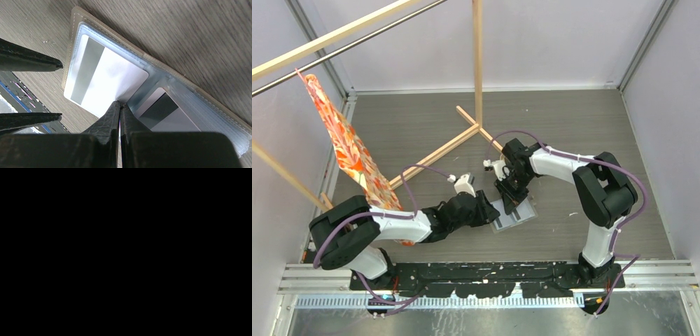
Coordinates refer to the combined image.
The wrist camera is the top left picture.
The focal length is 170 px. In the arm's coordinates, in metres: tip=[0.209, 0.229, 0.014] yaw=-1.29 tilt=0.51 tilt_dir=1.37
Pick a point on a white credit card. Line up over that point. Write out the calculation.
White credit card: pixel (112, 73)
Spot straight below the gripper: (123, 100)
Offset right in the image ≈ -0.003 m
Offset up in the image ≈ 0.035 m
Image right, in the arm's axes = (cos(yaw), sin(yaw)) = (cos(-1.29), sin(-1.29)) = (0.277, -0.961)
Image up, in the arm's axes = (-sin(yaw), cos(yaw)) = (0.961, 0.277)
Move = offset right × image right + offset up × image up = -0.003 × (0.277, -0.961) + 0.035 × (0.961, 0.277) = (0.033, 0.013) m
Goal = tip + move = (0.209, 0.229) + (0.033, 0.013) = (0.242, 0.242) m
Length of the move = √(0.033² + 0.013²) = 0.035 m
Lined up before the move (within 0.02 m)? 0.035 ≥ 0.02, so no
